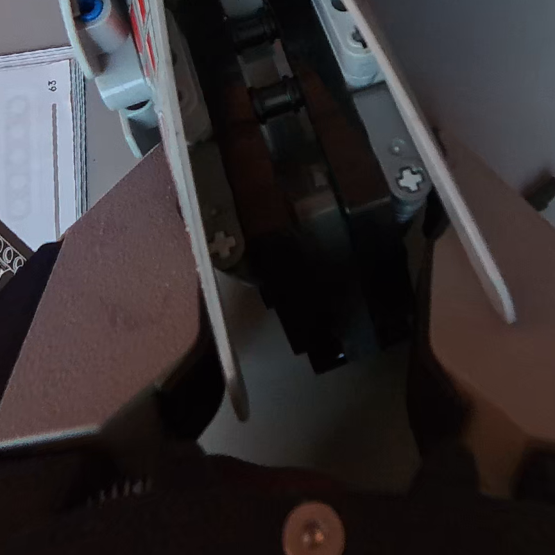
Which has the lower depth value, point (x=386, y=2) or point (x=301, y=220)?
point (x=301, y=220)

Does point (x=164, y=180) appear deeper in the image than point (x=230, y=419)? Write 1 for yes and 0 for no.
0

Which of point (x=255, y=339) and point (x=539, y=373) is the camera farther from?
point (x=255, y=339)

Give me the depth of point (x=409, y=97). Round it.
approx. 9 centimetres

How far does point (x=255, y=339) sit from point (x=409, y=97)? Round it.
approx. 8 centimetres

